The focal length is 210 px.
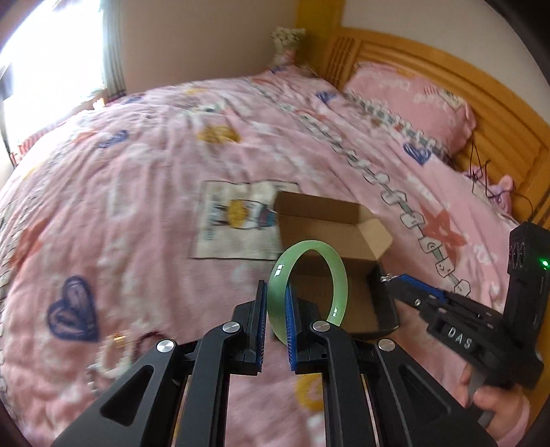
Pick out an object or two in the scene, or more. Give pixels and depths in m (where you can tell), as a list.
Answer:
- pink pillow [412,102]: 0.607 m
- green jade bangle [338,274]
- open cardboard box [329,220]: 0.353 m
- pink printed bed cover [137,192]: 0.344 m

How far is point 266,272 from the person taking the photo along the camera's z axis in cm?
28.0

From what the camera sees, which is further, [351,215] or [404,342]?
[351,215]

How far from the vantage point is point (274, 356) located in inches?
8.36

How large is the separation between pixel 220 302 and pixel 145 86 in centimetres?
192.3

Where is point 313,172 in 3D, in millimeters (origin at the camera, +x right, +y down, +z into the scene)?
(86, -138, 432)

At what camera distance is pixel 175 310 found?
230mm

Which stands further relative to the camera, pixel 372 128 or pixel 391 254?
pixel 372 128

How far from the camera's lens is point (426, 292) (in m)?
0.142

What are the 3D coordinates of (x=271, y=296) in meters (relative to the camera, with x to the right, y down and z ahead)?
(-0.001, 0.034, 0.119)

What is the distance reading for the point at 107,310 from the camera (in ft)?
0.696

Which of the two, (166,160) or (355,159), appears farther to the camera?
(355,159)

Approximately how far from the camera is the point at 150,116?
60.2 centimetres

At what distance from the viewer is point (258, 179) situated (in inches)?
15.89

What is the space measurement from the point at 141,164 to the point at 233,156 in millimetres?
221

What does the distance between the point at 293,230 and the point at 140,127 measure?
0.632 m

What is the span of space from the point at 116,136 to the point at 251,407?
793 millimetres

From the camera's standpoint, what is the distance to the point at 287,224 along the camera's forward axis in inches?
12.85
